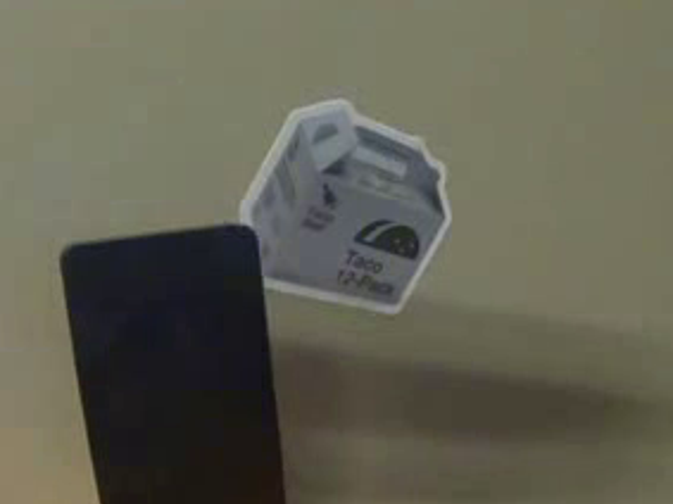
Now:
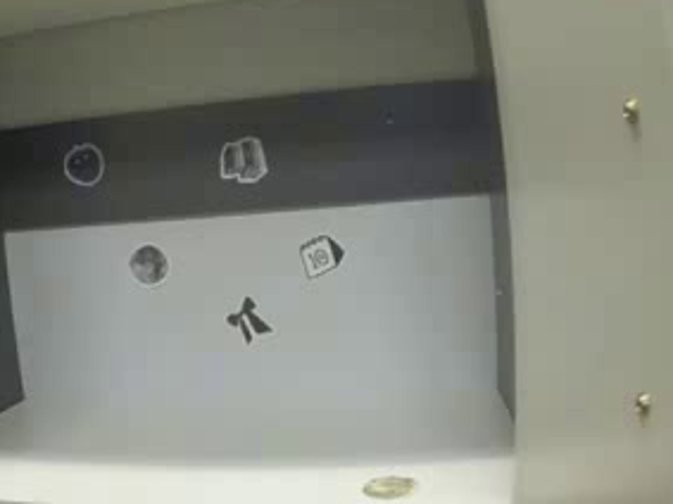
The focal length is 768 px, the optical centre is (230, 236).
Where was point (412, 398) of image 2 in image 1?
hidden
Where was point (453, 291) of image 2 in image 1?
hidden
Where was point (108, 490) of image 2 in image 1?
out of view
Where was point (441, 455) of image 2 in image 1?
out of view
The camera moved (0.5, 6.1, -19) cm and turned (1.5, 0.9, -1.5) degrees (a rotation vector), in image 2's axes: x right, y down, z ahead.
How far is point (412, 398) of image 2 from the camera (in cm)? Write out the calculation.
In image 1: hidden, so can't triangulate
Estimated depth: about 76.8 cm
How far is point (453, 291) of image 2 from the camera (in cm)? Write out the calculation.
In image 1: hidden, so can't triangulate
Estimated depth: about 76.9 cm
